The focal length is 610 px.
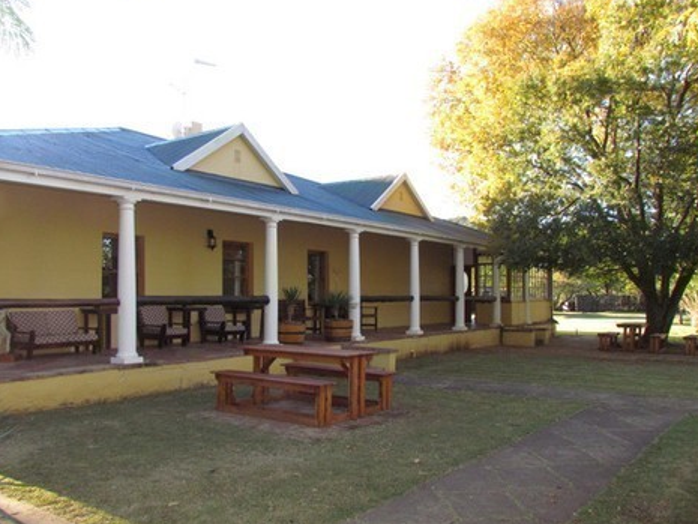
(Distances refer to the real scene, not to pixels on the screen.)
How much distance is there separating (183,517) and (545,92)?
47.1ft

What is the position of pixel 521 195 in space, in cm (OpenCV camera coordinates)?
(449, -171, 1596)

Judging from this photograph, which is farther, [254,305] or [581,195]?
[581,195]

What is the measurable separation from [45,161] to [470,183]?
17016mm

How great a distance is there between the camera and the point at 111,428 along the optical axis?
637cm

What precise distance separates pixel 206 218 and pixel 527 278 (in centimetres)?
1172

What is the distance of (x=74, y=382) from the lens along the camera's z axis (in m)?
7.56

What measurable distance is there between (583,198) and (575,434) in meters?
9.79

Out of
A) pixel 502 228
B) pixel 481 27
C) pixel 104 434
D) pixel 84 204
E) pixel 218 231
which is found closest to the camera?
pixel 104 434

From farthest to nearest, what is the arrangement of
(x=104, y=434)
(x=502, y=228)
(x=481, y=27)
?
(x=481, y=27)
(x=502, y=228)
(x=104, y=434)

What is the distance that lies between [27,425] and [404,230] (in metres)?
9.21

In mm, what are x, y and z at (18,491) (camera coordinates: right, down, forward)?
(-2372, 1650, 4317)

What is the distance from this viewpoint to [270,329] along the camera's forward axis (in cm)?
1061

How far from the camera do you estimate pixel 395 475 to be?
4.79m

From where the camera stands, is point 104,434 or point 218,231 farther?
point 218,231

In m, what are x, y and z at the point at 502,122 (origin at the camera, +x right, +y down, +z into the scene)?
(4.28, -3.89, 17.24)

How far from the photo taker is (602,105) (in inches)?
605

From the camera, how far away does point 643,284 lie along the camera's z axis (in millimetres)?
16351

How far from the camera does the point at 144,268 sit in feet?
37.1

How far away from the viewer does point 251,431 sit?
6327 millimetres

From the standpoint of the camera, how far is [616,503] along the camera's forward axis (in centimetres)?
409

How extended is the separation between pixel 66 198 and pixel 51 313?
6.53 feet

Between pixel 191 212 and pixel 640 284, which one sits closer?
pixel 191 212
